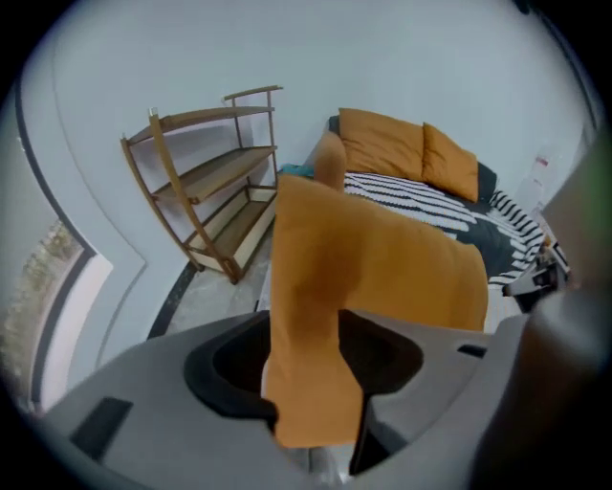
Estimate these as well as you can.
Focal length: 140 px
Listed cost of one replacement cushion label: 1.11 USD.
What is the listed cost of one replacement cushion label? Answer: 1.11 USD
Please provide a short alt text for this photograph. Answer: A gripper holds a cushion in a room with a shelving unit and a sofa or bed.
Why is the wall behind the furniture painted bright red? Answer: The wall is not red; it is pale.
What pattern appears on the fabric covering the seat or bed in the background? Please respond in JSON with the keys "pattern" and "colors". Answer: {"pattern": "stripes", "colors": ["black", "white"]}
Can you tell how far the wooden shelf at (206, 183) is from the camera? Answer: about 43.2 cm
